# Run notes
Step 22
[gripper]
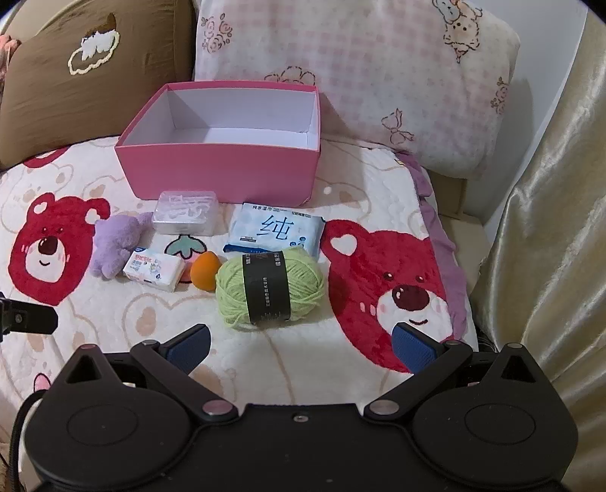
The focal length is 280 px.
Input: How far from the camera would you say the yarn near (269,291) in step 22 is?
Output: 10.7 inches
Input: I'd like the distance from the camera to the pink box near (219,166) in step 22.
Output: 13.5 inches
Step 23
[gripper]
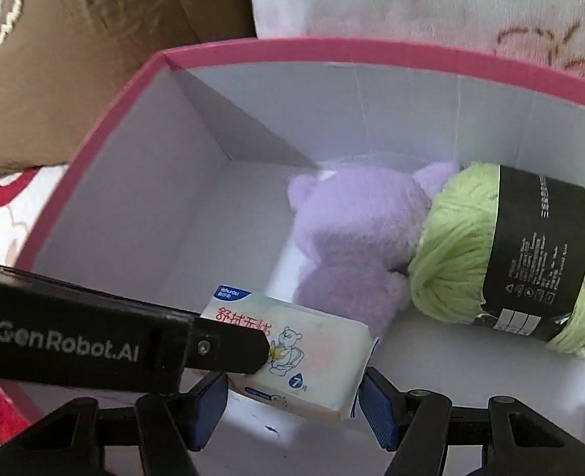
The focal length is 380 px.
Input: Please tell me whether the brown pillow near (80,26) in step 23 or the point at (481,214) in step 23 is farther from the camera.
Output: The brown pillow near (80,26) in step 23
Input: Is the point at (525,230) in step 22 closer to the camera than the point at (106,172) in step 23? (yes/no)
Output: No
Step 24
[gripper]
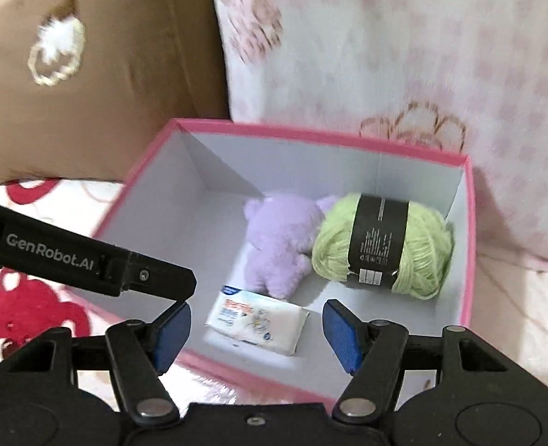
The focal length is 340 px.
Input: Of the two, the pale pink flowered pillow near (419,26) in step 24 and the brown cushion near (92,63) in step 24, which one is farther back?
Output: The brown cushion
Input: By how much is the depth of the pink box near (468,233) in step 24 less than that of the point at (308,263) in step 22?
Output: 2.9 inches
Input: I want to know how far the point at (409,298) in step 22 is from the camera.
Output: 13.5 inches
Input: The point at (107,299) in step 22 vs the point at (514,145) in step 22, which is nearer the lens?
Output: The point at (107,299) in step 22
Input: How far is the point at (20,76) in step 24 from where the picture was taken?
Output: 14.9 inches
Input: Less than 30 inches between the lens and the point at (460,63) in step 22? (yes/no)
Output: Yes
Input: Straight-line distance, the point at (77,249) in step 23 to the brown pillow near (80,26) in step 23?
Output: 6.1 inches
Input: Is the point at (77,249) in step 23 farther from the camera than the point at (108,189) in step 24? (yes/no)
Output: No
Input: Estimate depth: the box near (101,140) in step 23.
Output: 7.3 inches
